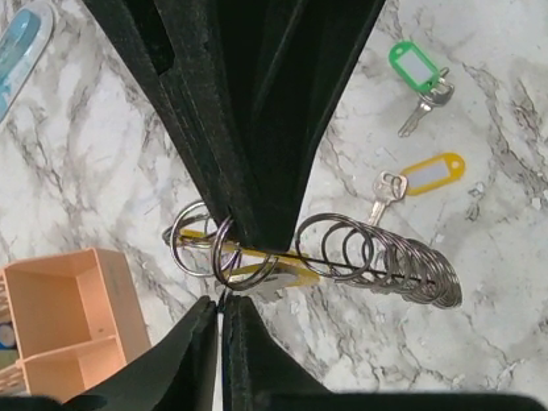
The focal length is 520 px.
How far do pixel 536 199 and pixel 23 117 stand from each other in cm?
51.7

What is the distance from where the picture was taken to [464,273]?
37.4 cm

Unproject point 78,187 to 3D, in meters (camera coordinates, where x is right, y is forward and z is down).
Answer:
(-0.201, 0.523, -0.018)

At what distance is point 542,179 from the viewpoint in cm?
36.9

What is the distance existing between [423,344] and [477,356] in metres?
0.04

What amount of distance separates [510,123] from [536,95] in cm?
2.6

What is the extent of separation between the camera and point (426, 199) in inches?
15.54

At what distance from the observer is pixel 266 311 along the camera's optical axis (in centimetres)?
42.2

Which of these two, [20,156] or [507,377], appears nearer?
[507,377]

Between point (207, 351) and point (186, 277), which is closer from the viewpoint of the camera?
point (207, 351)

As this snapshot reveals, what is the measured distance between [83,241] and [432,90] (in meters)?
0.35

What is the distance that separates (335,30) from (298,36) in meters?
0.01

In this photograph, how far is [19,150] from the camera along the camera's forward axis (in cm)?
56.6

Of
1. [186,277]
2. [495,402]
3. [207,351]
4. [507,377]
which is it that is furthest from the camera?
[186,277]

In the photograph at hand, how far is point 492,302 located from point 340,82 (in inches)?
11.29

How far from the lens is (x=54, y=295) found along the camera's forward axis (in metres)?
0.46

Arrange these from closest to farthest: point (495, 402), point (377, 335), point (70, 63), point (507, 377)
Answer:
point (495, 402) → point (507, 377) → point (377, 335) → point (70, 63)

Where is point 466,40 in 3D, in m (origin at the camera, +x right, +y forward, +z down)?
(0.146, 0.409, -0.125)

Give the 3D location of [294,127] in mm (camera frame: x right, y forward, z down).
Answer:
(5, 130, -19)

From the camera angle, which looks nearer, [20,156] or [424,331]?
[424,331]

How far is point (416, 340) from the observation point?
0.38m

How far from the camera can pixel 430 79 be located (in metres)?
0.41

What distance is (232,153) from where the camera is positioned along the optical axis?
0.373 feet
